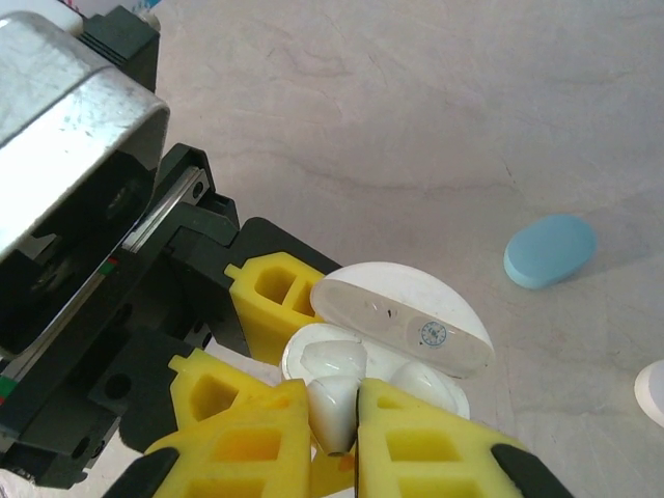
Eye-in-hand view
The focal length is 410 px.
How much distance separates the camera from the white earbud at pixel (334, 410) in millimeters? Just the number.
82
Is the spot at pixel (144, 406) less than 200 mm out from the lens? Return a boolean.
true
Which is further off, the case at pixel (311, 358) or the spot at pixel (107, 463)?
spot at pixel (107, 463)
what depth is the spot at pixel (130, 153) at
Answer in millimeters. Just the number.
65
